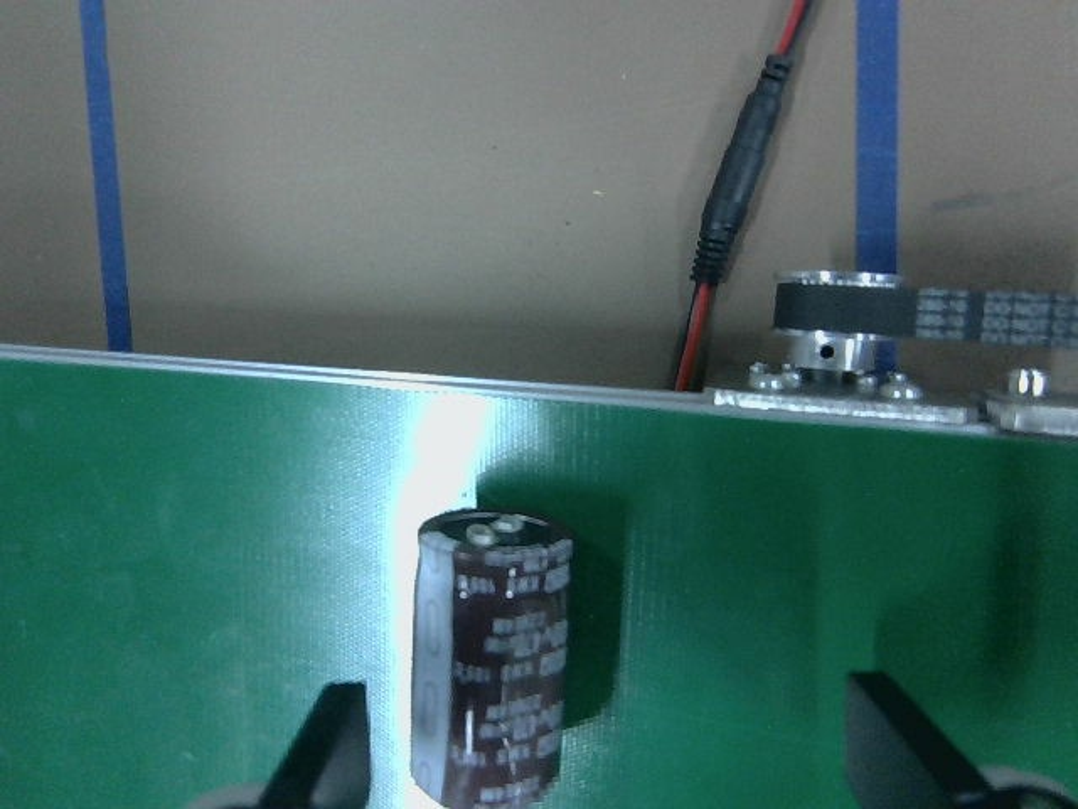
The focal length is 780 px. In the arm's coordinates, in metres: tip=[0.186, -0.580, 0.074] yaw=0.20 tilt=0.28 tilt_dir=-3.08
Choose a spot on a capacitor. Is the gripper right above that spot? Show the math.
Capacitor: at (492, 580)
Spot straight below the gripper: (605, 684)
Error right in the picture ≈ -0.016 m
Error up in the picture ≈ 0.028 m
Picture right, in the arm's axes = (cos(yaw), sin(yaw)) = (cos(0.20), sin(0.20)) = (0.980, 0.199)
Picture up, in the arm's axes = (-sin(yaw), cos(yaw)) = (-0.199, 0.980)
Move = error right · picture right + error up · picture up = -0.016 · (0.980, 0.199) + 0.028 · (-0.199, 0.980) = (-0.021, 0.024) m
Goal = tip + move = (0.186, -0.580) + (-0.021, 0.024) = (0.165, -0.556) m
Distance to move = √((-0.021)² + 0.024²) = 0.032 m
Lined up (within 0.02 m)? 0.032 ≥ 0.02, so no
